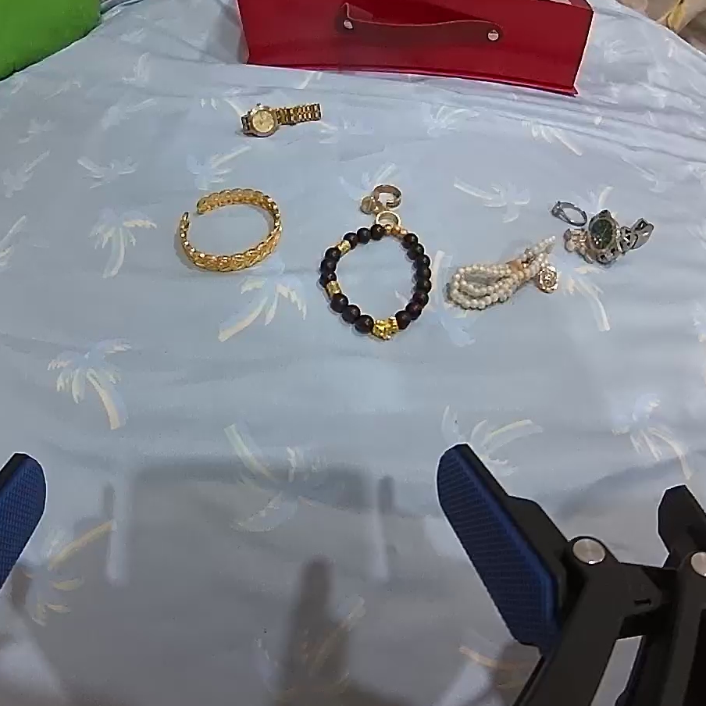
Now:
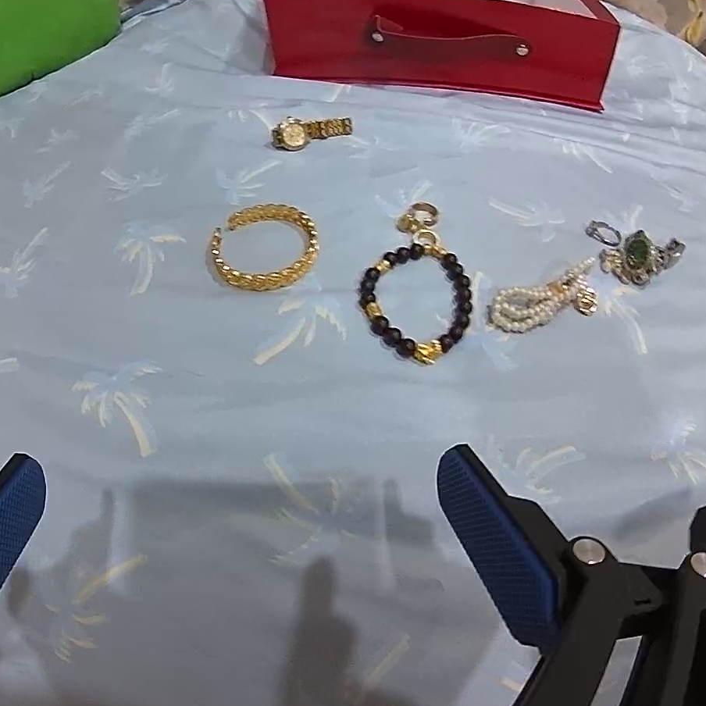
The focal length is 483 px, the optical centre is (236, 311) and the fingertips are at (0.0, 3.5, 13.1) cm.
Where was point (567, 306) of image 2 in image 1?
[527, 283]
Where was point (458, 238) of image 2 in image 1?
[419, 219]
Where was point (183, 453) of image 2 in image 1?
[150, 425]
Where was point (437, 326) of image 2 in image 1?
[396, 303]
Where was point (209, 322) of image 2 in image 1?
[177, 302]
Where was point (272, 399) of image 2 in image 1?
[234, 373]
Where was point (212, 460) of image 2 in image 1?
[177, 431]
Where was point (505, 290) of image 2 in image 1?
[464, 269]
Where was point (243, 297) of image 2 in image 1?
[208, 278]
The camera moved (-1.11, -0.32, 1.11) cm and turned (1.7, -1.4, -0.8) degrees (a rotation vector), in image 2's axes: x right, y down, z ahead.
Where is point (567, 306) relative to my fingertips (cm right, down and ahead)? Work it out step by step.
Same point in image 1: (527, 283)
Lens distortion: too large to triangulate
Estimated depth ~ 20.5 cm
Right of the camera ~ 17.0 cm
Down from the camera ~ -0.3 cm
Offset = (right, down, depth) - fingertips = (17.0, -0.3, 20.5) - (0.0, 3.5, 13.1) = (17.0, -3.8, 7.4) cm
Would closing now pinch that exact spot? no
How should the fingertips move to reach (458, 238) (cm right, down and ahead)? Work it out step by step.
Same point in image 1: (419, 219)
Lens distortion: too large to triangulate
Estimated depth ~ 24.5 cm
Right of the camera ~ 12.3 cm
Down from the camera ~ -4.0 cm
Offset = (right, down, depth) - fingertips = (12.3, -4.0, 24.5) - (0.0, 3.5, 13.1) = (12.3, -7.5, 11.4) cm
Would closing now pinch that exact spot? no
